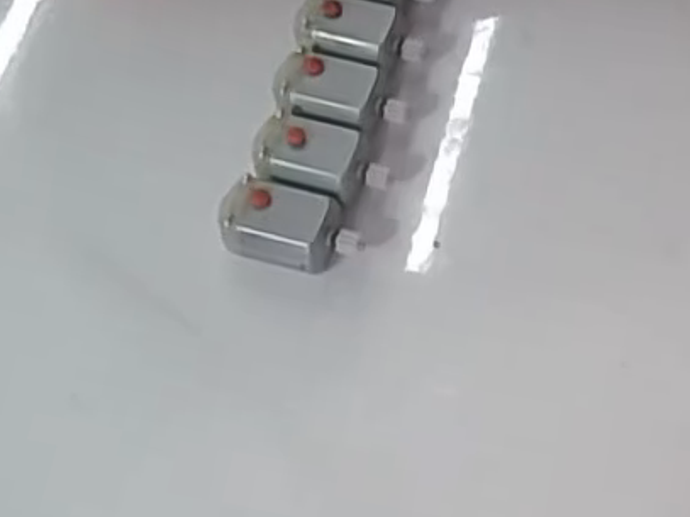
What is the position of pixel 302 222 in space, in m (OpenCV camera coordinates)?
(-0.009, -0.008, 0.239)

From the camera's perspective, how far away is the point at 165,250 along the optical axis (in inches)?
10.10

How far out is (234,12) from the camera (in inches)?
11.24

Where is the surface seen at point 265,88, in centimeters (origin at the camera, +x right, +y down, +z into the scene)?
(-2.0, -4.4, 26.5)

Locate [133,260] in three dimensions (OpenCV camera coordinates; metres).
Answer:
(-0.052, 0.001, 0.258)

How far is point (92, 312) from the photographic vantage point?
0.254 metres

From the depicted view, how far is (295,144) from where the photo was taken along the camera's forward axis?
247mm

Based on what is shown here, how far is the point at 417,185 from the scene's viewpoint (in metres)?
0.255

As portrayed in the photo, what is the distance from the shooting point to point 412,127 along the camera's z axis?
0.261 metres

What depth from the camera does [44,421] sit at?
0.242m

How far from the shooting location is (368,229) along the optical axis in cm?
25.1

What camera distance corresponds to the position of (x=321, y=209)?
240 millimetres
